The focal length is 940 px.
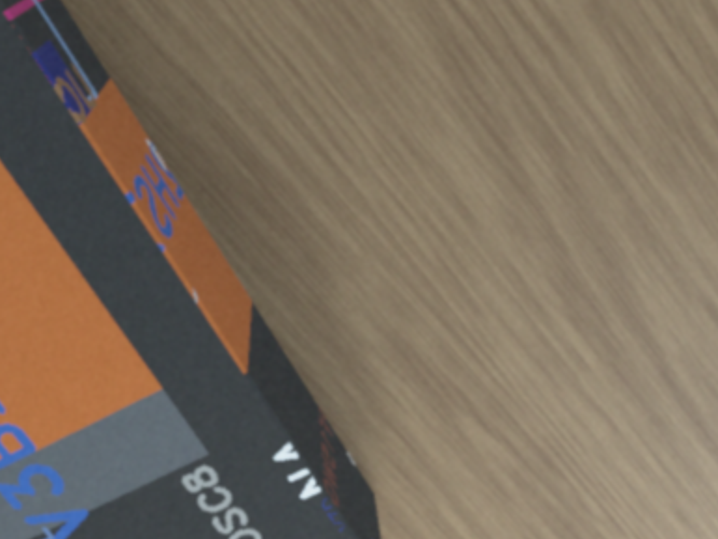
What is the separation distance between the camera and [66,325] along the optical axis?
8.29 inches

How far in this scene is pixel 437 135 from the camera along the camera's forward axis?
0.240 meters

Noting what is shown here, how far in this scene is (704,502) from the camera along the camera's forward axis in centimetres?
29.6

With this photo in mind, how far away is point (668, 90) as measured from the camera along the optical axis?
0.789 feet

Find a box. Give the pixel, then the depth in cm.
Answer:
[19, 288], 20.6 cm

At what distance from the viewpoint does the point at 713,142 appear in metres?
0.247

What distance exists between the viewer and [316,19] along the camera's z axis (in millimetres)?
226
